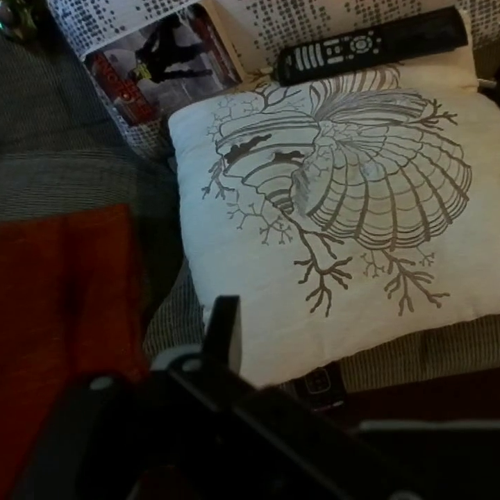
width of the black remote control? 4.8 centimeters
Please report the distance between the lens and the black remote control. 62.1 centimeters
How long is the black remote control? 23.5 centimeters
